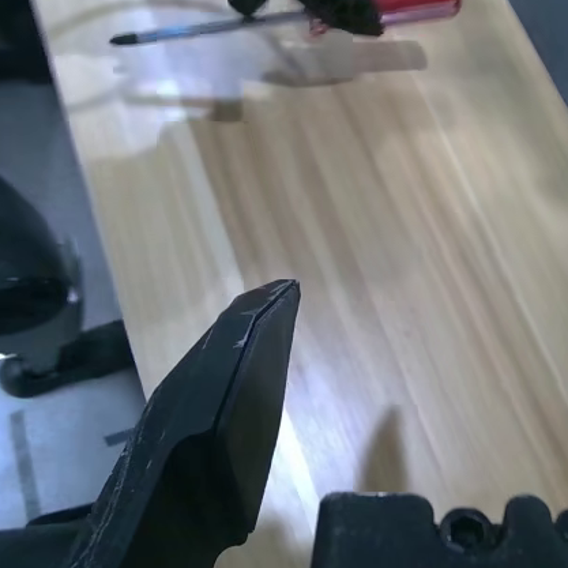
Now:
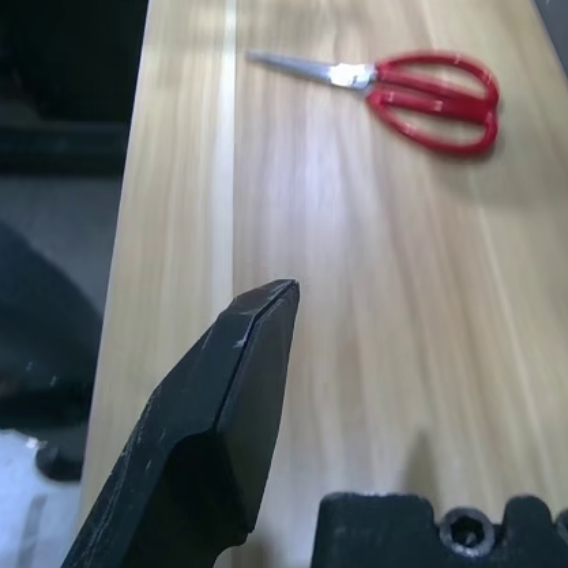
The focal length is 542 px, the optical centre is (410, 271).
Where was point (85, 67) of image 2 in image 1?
out of view
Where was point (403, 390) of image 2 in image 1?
[365, 194]
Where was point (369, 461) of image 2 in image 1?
[351, 251]
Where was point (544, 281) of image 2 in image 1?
[460, 89]
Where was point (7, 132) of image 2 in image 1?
out of view
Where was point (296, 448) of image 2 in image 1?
[290, 252]
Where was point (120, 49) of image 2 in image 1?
out of view
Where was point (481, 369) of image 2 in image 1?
[423, 168]
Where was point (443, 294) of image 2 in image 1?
[379, 113]
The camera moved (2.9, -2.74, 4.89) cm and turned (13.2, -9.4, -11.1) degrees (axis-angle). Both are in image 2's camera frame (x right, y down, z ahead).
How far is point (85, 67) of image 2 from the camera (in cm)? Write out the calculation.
Match in image 1: out of view, so can't triangulate
Estimated depth ≈ 87.9 cm
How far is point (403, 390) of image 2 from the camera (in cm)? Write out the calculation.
Match in image 1: (365, 194)
Lens distortion: small
With the camera's turn undone = (365, 194) rotated by (-13.2, 9.4, 11.1) degrees = (457, 320)
Shift in y = 320 - 390 = -70 px
Pixels from centre = 320 - 271 = 49 px
Depth = (focal length × move down - pixels from centre × move ahead) / shift = (542 × (-2.74) - 49 × 4.89) / (-70) = (-1485.08 - 239.61) / (-70) = -1724.69 / (-70) = 24.6 cm
